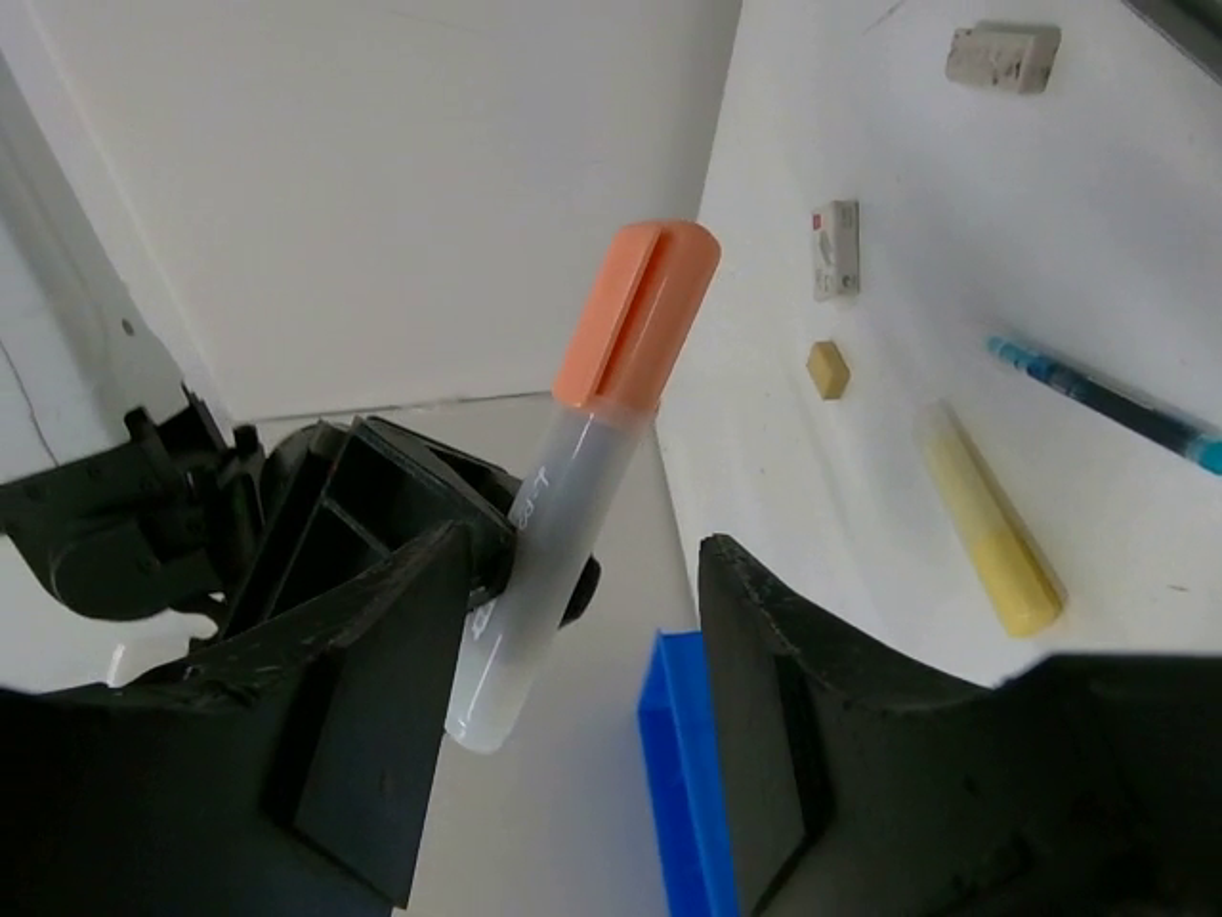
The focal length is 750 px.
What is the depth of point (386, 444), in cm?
19.1
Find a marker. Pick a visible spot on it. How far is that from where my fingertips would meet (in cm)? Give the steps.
Where the fingertips would meet: at (580, 549), depth ~ 14.9 cm
Marker: at (659, 266), depth ~ 15.2 cm
Forward = object depth - fingertip depth = 15.2 - 14.9 = 0.3 cm
Right of the fingertips ~ 1.6 cm
Down from the fingertips ~ -5.7 cm
Total distance = sqrt(forward**2 + right**2 + down**2) = sqrt(0.3**2 + 1.6**2 + (-5.7)**2) = 5.9 cm
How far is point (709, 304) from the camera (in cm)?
73.8
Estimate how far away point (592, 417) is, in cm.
15.2
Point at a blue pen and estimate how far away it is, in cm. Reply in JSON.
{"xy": [1156, 425], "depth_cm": 23.9}
